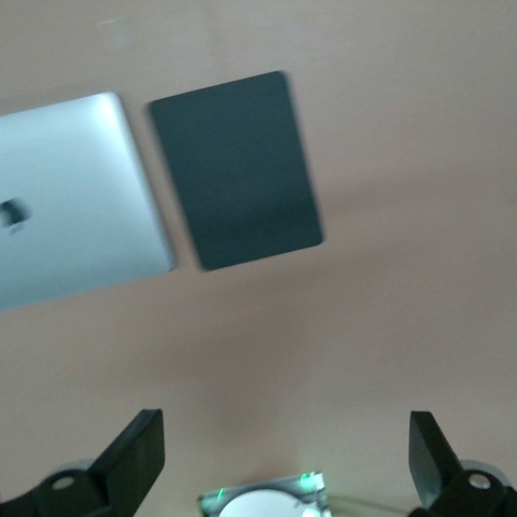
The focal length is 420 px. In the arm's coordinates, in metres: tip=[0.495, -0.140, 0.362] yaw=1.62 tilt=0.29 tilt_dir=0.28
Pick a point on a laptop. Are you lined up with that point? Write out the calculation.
Laptop: at (63, 215)
Spot straight below the gripper: (283, 204)
Offset right in the picture: about -0.253 m
Offset up in the picture: about -0.002 m
Picture right, in the arm's axes = (cos(yaw), sin(yaw)) = (cos(1.62), sin(1.62)) = (-0.049, 0.999)
Picture up, in the arm's axes = (-sin(yaw), cos(yaw)) = (-0.999, -0.049)
Move = offset right * picture right + offset up * picture up = -0.253 * (-0.049, 0.999) + (-0.002) * (-0.999, -0.049) = (0.014, -0.253) m
New position = tip + move = (0.495, -0.140) + (0.014, -0.253) = (0.509, -0.393) m
Distance to move = sqrt(0.014^2 + (-0.253)^2) = 0.253 m
Lined up (within 0.02 m)? 0.253 >= 0.02, so no
